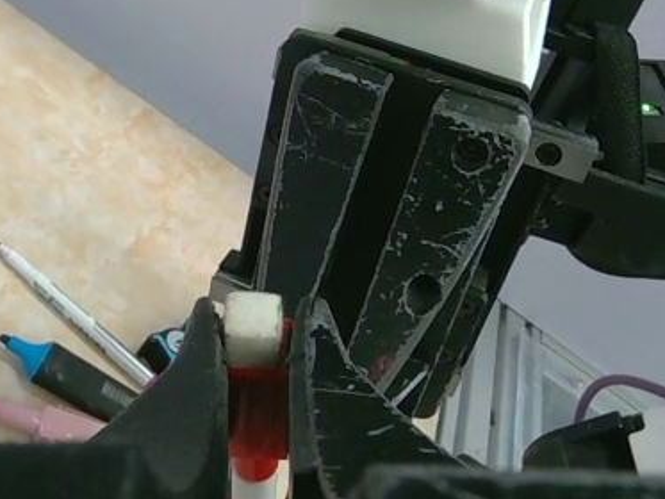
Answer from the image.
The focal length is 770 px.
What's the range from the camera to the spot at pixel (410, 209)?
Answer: approximately 6.9 inches
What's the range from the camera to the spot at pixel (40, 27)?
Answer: approximately 24.5 inches
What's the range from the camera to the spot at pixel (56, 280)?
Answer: approximately 18.2 inches
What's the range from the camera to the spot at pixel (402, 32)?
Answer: approximately 7.2 inches
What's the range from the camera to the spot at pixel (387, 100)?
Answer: approximately 7.0 inches
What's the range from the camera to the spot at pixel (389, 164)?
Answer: approximately 7.0 inches
